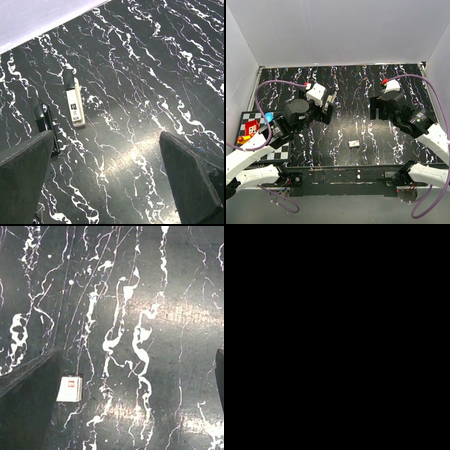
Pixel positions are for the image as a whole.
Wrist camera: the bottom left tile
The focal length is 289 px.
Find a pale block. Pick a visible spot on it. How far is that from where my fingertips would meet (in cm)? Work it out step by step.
Where the fingertips would meet: at (137, 357), depth ≈ 14.9 cm
Pale block: at (70, 389), depth ≈ 37.0 cm
Forward = object depth - fingertip depth = 37.0 - 14.9 = 22.1 cm
Right of the fingertips ≈ -8.9 cm
Down from the fingertips ≈ 7.0 cm
Total distance = √(forward² + right² + down²) = √(22.1² + (-8.9)² + 7.0²) = 24.8 cm
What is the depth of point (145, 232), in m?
0.40
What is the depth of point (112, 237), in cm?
40.3
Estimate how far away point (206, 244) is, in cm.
39.8
